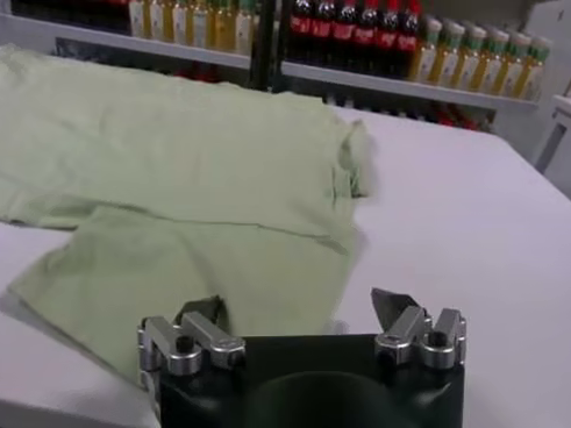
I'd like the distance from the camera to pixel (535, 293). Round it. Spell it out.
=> Thirty centimetres
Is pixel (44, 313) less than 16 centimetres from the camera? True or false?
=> False
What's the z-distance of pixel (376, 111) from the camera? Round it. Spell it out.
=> One hundred fifty-one centimetres
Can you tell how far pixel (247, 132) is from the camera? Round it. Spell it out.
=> Fifty centimetres
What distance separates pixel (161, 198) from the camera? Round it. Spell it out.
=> Thirty-four centimetres
